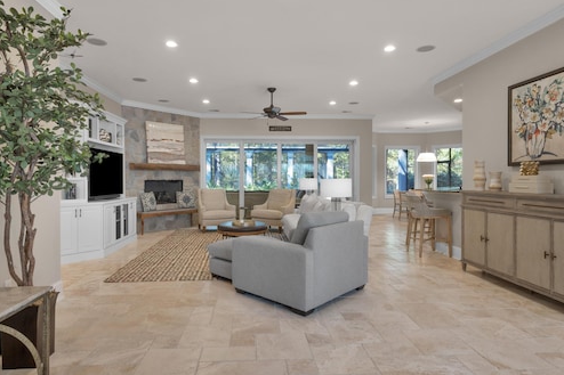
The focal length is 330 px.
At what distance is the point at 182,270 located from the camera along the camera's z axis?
4.19m

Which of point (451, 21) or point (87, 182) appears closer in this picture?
point (451, 21)

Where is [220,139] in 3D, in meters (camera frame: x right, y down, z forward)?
(-1.56, -1.22, 8.26)

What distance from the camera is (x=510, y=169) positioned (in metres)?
4.07

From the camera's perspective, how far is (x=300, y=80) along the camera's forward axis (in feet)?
18.1

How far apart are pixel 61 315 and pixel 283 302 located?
194 cm

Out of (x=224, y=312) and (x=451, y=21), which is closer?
(x=224, y=312)

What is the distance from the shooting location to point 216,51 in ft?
13.8

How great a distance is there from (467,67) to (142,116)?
614cm

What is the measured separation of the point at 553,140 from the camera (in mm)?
3451

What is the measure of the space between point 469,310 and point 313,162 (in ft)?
19.8

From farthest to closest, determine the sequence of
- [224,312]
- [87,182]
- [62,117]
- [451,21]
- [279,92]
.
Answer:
[279,92] > [87,182] > [451,21] > [224,312] > [62,117]

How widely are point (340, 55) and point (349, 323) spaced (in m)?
3.34

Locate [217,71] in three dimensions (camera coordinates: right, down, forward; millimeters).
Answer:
(-993, -1779, 4973)

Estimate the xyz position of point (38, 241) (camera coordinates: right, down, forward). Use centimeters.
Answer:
(-220, 48, 292)

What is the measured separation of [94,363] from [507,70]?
508cm

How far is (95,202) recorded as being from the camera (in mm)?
4913

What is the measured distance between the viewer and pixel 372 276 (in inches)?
161

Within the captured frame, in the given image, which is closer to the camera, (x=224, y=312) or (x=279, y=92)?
(x=224, y=312)

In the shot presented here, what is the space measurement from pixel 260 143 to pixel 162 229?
320 centimetres

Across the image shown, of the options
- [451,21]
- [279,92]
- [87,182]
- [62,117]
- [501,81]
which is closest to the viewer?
[62,117]

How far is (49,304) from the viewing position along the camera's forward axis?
2002 mm

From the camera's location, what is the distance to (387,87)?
6.01 metres
